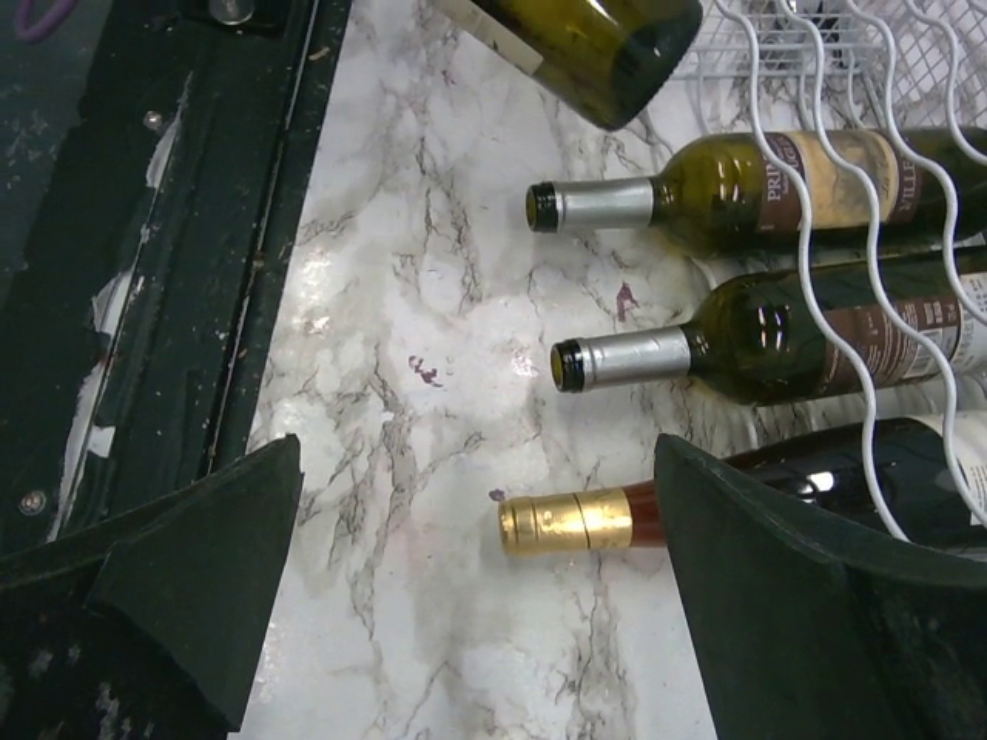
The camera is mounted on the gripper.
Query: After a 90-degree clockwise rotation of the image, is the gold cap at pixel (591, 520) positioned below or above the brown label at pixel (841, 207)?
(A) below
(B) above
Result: B
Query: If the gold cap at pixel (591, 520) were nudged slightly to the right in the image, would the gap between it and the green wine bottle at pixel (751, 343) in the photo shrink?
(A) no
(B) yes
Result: B
